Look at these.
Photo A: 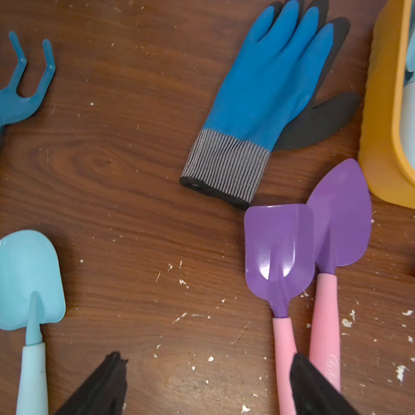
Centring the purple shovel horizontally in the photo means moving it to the left.
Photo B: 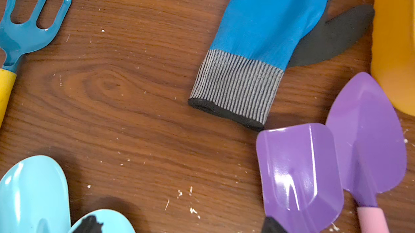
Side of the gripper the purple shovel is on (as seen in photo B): right
